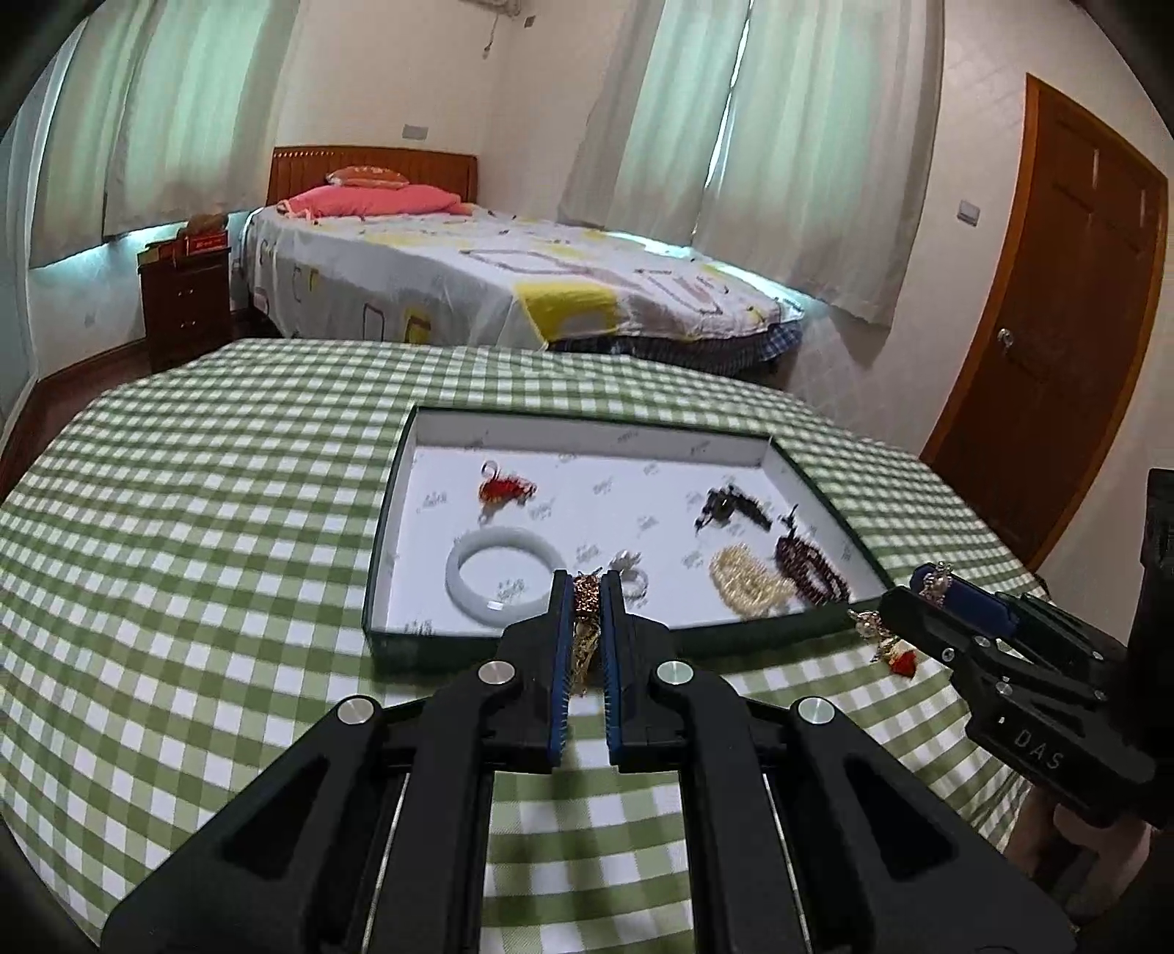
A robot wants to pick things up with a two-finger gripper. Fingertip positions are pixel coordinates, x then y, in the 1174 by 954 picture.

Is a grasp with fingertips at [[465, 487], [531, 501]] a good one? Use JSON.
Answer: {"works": false, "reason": "slips"}

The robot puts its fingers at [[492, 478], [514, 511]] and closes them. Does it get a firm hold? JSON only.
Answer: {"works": true}

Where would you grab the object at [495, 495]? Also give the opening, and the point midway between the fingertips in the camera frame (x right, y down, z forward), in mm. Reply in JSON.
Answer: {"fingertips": [[489, 470], [517, 520]], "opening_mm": 58, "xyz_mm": [-60, 15, 314]}

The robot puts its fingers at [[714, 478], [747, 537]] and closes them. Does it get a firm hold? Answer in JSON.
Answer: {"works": true}

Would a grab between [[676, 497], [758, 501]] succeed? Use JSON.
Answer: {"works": true}

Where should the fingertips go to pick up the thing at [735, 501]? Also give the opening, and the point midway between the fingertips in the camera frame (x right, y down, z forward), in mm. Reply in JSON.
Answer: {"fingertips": [[721, 485], [741, 529]], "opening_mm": 59, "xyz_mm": [118, 27, 360]}

